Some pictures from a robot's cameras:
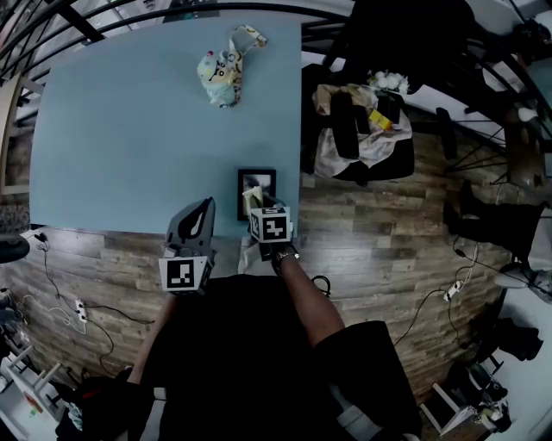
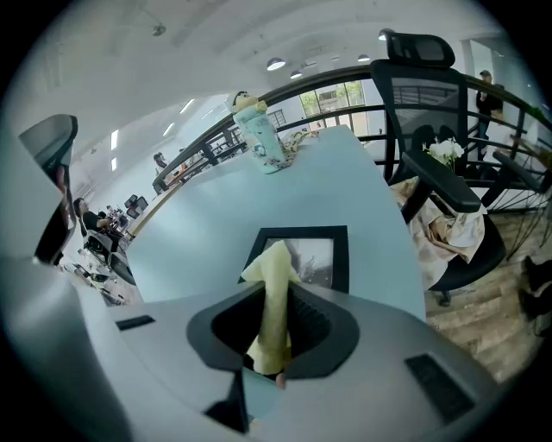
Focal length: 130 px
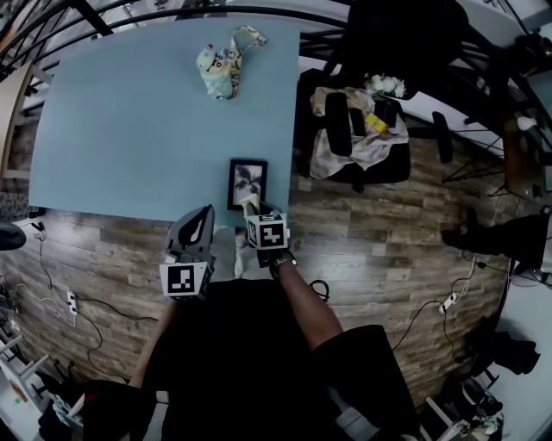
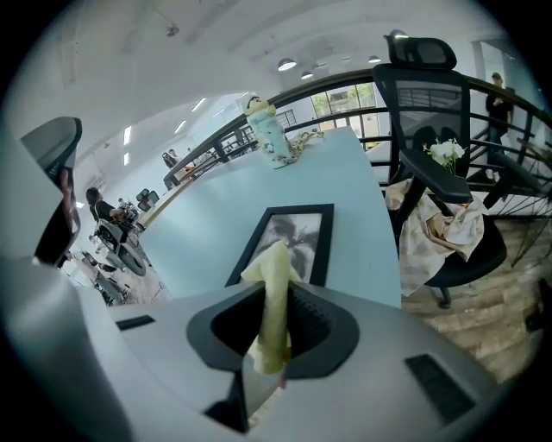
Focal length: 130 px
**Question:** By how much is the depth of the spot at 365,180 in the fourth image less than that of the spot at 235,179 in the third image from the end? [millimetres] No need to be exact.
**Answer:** 231 mm

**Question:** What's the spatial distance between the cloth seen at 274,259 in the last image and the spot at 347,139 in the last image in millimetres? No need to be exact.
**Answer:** about 483 mm

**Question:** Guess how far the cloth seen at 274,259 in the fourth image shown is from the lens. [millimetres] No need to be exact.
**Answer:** about 102 mm

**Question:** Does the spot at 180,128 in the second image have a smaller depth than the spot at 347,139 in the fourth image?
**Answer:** nope

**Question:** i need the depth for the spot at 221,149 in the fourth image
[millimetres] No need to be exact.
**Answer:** about 1142 mm

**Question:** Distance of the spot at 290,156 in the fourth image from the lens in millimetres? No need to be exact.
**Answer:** about 368 mm

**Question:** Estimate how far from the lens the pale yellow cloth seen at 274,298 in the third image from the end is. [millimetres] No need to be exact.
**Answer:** about 88 mm

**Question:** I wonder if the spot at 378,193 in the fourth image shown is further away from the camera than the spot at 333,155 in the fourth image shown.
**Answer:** nope

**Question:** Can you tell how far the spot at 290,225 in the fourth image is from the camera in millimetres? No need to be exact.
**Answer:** about 186 mm

